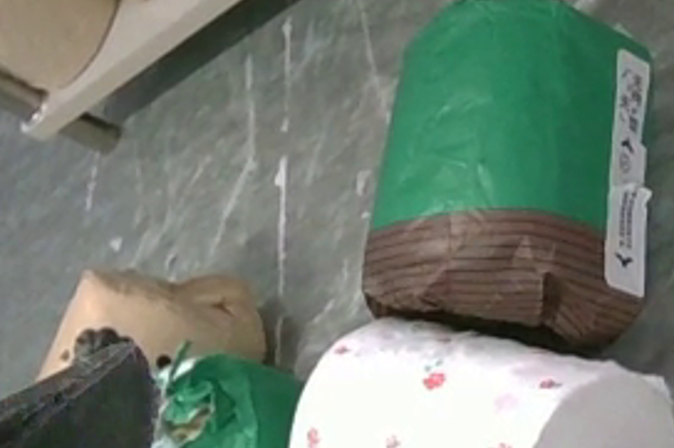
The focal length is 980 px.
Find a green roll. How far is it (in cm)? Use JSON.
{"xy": [511, 186], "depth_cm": 36.9}
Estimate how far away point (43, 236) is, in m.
0.800
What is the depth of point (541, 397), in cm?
32.9
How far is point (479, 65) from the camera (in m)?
0.394
